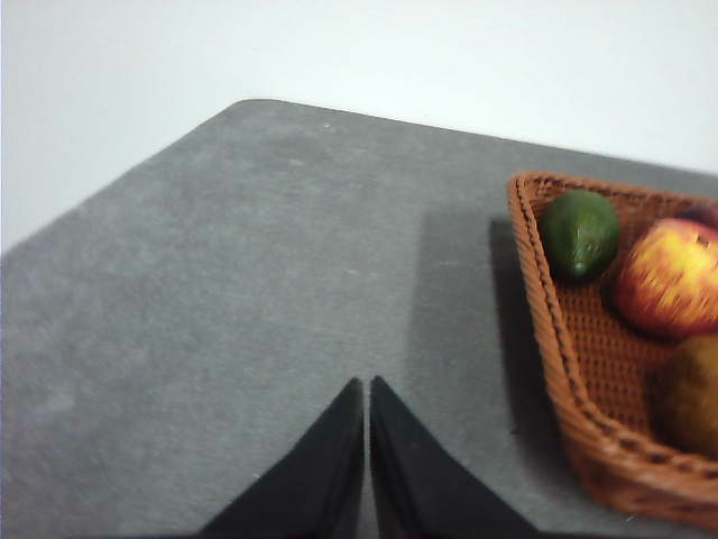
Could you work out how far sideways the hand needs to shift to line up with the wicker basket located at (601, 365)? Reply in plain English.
Measured sideways from the fingers, the position of the wicker basket located at (601, 365) is 14.0 centimeters to the right.
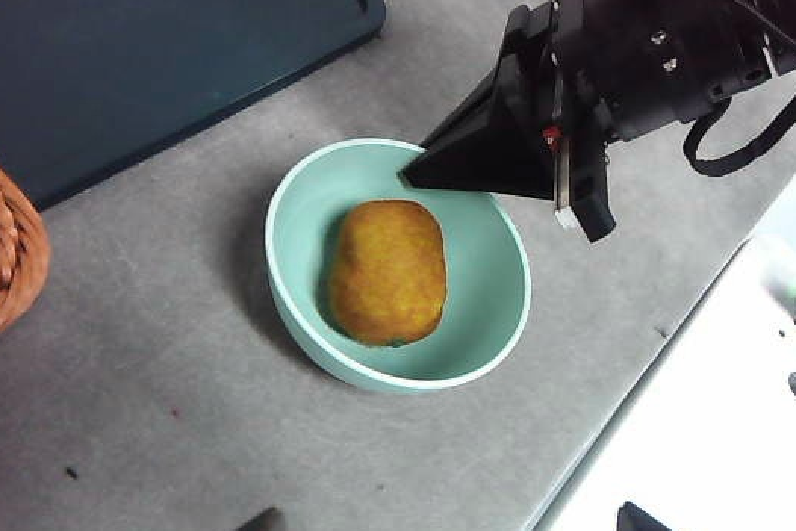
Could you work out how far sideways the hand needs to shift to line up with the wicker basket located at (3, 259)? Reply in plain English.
Measured sideways from the fingers, the position of the wicker basket located at (3, 259) is 14.5 centimeters to the left.
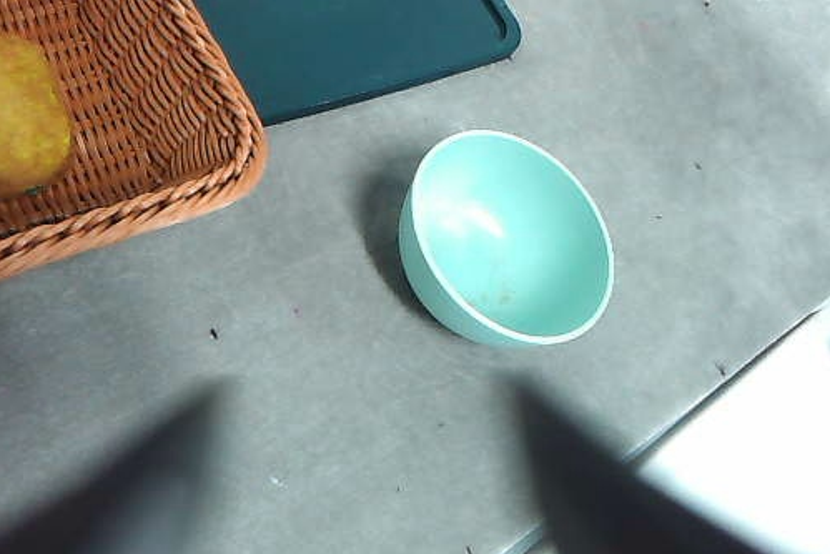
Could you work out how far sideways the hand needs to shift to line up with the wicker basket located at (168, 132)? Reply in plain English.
Measured sideways from the fingers, the position of the wicker basket located at (168, 132) is 9.8 centimeters to the left.
